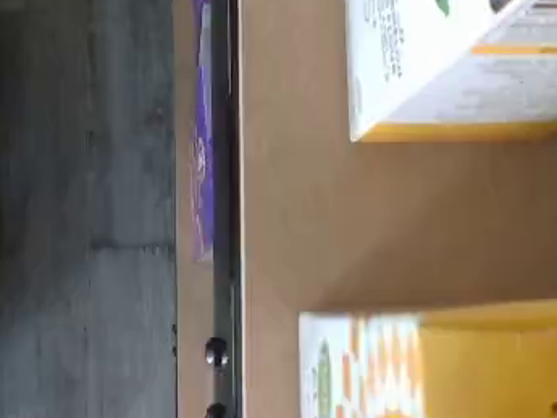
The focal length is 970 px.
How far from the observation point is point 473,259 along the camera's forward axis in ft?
0.857

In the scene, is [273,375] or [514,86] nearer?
[514,86]

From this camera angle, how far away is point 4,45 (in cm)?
98.2

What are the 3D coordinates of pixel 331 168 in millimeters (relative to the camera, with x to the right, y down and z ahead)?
(14, -11, 260)

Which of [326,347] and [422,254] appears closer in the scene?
[326,347]

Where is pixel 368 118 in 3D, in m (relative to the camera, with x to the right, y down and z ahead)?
(0.022, -0.022, 0.238)

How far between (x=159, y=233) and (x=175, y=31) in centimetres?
20.1

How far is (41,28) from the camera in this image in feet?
3.245

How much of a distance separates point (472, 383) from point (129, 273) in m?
0.868

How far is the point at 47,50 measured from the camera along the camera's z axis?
38.87 inches

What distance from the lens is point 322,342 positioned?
208mm

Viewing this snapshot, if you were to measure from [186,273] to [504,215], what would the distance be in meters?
0.666

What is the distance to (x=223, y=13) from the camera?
11.91 inches

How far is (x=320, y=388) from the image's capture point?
0.212m

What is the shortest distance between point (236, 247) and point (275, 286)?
0.064ft

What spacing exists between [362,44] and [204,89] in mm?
489

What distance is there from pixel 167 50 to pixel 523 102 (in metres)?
0.818

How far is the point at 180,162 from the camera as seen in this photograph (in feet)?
3.044

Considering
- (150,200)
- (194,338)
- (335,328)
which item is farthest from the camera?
(150,200)

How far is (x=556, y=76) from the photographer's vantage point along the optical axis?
0.190 meters

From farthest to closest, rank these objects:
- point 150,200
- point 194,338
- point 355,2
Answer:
point 150,200 > point 194,338 > point 355,2

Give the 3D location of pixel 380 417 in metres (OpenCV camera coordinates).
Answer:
(0.016, 0.032, 0.150)
